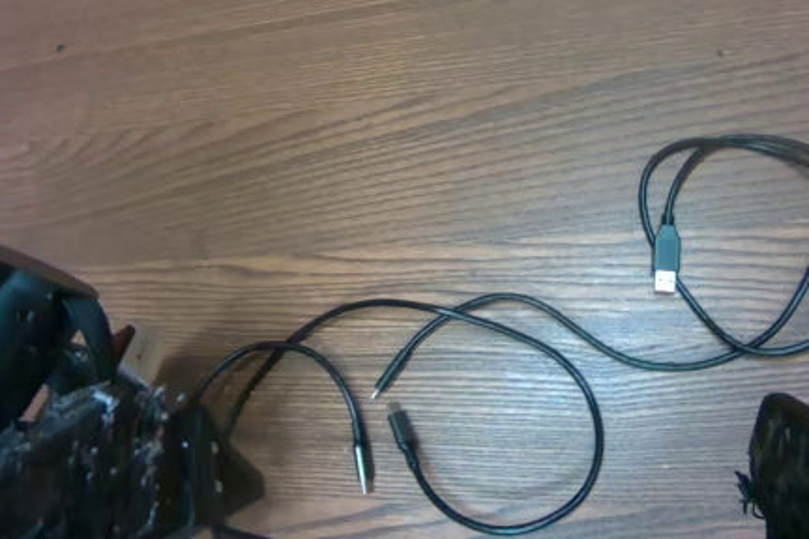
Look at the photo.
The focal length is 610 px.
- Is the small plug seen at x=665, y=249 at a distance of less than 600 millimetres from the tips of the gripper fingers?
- Yes
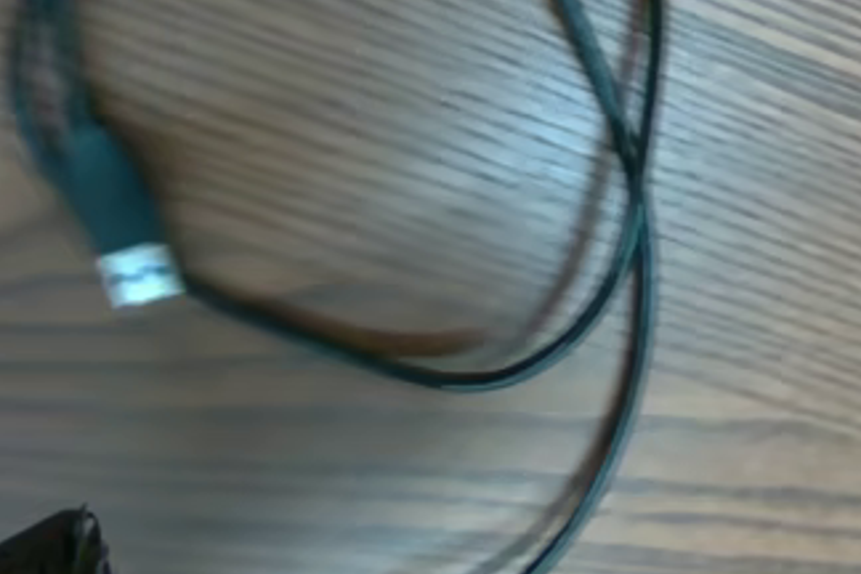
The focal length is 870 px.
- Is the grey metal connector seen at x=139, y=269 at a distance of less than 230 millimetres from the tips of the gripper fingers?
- Yes
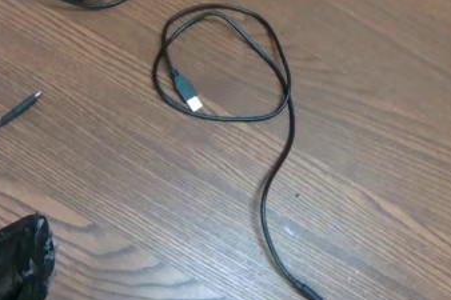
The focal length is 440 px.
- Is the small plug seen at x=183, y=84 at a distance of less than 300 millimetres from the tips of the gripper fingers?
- No
